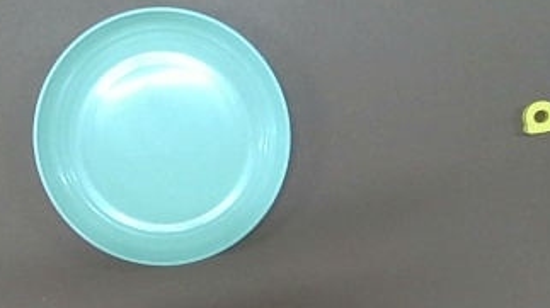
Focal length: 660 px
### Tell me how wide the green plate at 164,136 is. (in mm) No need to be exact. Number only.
199

